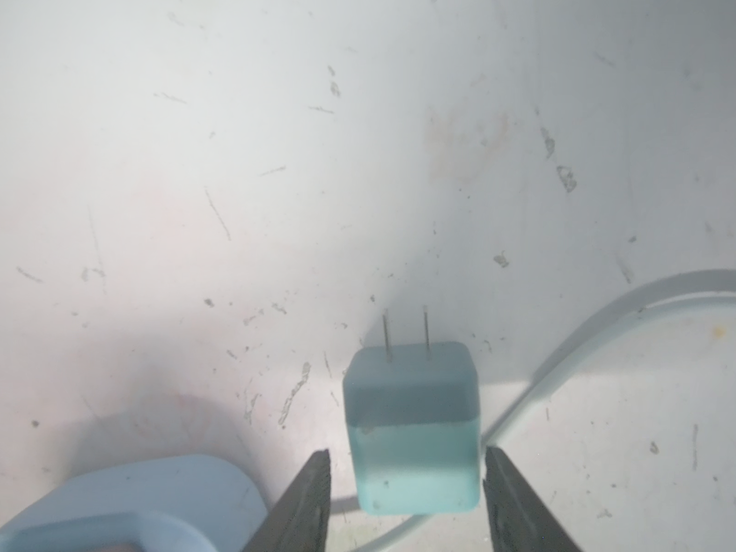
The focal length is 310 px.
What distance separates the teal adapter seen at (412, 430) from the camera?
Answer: Around 3.6 inches.
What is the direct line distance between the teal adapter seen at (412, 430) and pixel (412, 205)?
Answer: Around 2.7 inches.
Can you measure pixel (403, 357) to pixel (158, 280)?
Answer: Around 3.8 inches.
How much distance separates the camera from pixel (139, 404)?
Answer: Around 5.3 inches.
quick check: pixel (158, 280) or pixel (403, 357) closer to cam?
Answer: Pixel (403, 357).
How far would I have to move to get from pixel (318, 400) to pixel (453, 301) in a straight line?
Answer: Around 2.5 inches.
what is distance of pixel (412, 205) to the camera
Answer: Around 4.2 inches.
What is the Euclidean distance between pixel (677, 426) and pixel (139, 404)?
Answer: Around 8.1 inches.
